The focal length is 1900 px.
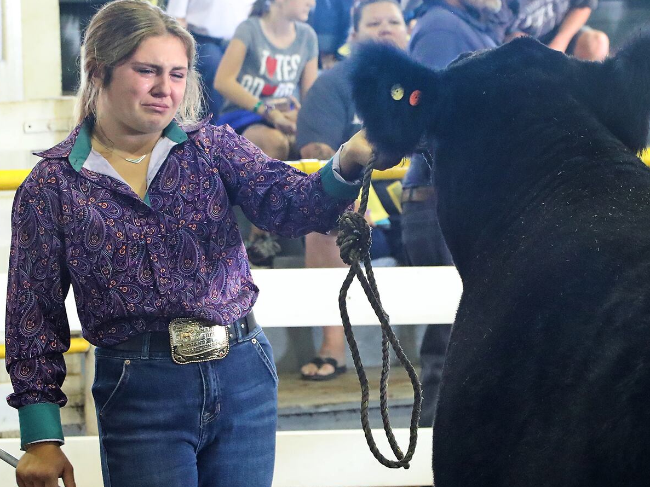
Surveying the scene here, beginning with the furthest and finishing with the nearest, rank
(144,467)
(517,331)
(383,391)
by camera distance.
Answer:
(383,391) > (144,467) > (517,331)

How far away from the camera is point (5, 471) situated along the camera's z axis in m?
6.59

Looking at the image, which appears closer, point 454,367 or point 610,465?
point 610,465

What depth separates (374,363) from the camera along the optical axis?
410 inches

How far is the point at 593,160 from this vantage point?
11.0 ft

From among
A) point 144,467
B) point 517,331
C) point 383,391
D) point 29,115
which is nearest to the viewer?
point 517,331

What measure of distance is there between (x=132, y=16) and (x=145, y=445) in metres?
0.82

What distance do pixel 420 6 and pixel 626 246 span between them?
16.9 feet

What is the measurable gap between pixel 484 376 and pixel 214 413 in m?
0.77

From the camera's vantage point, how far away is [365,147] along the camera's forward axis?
12.3 feet

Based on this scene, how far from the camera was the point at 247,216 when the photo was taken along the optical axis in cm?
404

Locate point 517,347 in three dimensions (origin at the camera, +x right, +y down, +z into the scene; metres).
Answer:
(0.29, 0.16, 2.87)

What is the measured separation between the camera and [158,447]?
3.49 m

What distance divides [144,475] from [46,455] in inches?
7.6

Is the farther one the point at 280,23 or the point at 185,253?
the point at 280,23

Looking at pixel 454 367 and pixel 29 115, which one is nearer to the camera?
pixel 454 367

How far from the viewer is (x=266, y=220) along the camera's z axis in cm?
389

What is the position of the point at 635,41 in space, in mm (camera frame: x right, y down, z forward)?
(613, -398, 3745)

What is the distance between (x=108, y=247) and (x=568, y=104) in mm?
909

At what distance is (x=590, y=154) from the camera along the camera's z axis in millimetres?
3395

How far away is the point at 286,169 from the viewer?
12.7ft

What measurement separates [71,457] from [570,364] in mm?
4169

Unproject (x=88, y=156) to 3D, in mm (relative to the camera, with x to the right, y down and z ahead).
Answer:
(-450, -166, 3636)
